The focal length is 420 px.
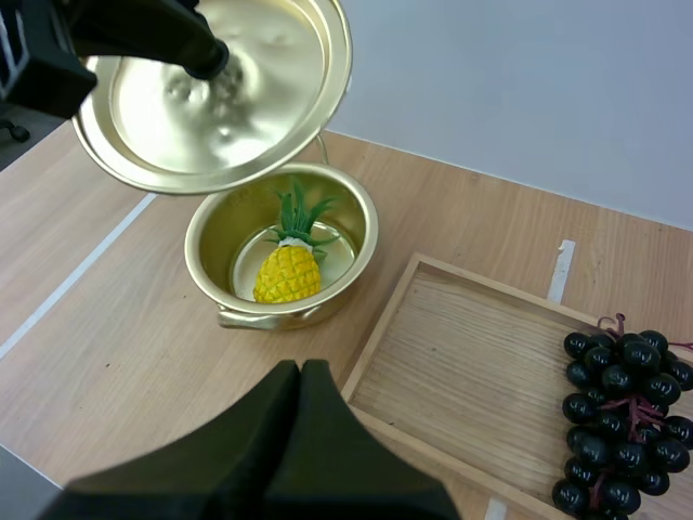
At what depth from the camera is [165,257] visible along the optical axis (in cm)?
44.0

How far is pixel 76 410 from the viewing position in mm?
353

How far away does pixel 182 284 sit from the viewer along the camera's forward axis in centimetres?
41.9

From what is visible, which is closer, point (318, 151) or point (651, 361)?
point (651, 361)

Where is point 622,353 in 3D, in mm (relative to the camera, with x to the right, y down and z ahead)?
(192, 63, 292)

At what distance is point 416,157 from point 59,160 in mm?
459

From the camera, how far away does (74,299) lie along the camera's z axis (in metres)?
0.417

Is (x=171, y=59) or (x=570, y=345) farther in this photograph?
(x=570, y=345)

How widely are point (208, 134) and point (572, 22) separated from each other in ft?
0.939

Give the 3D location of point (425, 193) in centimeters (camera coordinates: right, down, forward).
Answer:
(8.4, -7.8, 46.5)

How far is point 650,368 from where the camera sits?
27.6 cm

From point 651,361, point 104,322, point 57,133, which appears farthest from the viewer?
point 57,133

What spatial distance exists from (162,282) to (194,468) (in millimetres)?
402

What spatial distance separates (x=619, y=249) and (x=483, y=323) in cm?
16.7

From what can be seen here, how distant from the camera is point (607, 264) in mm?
398

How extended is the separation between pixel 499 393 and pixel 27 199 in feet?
1.859

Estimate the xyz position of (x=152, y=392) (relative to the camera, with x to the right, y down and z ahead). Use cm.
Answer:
(-16.9, 11.1, 35.8)

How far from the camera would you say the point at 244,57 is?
0.813 feet

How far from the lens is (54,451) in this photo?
335 millimetres

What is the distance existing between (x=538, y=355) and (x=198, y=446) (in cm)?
33.6

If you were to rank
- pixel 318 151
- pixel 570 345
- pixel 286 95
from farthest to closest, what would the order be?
1. pixel 318 151
2. pixel 570 345
3. pixel 286 95

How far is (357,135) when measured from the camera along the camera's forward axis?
20.46 inches

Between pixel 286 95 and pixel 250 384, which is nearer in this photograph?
pixel 286 95
